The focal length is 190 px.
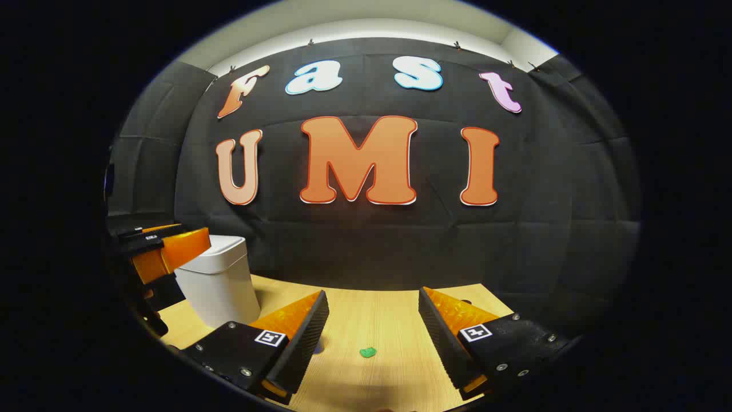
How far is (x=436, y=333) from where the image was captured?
0.287ft

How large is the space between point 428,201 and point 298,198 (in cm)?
43.7

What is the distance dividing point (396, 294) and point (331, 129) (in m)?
0.71

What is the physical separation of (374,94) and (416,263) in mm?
700

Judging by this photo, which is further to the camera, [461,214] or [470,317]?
[461,214]

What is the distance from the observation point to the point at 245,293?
1.275ft

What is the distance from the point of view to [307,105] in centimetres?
54.3

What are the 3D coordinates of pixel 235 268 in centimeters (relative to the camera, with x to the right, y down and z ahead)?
(-33.8, 16.7, 36.2)

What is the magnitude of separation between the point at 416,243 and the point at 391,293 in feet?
0.81

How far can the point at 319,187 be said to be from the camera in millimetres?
587

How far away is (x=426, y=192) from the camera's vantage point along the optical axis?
56.2 cm

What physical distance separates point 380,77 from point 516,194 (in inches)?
28.31

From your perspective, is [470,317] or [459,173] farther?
[459,173]

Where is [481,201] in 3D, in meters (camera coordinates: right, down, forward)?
(0.401, -0.039, 0.547)

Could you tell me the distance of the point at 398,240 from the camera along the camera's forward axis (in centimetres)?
60.2

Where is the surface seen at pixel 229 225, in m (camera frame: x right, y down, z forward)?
(-0.619, 0.075, 0.655)

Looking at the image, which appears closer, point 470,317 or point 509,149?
point 470,317

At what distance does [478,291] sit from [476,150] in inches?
23.78

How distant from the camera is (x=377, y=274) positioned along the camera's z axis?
2.090 ft

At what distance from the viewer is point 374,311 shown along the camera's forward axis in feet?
1.71

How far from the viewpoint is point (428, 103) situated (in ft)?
1.67
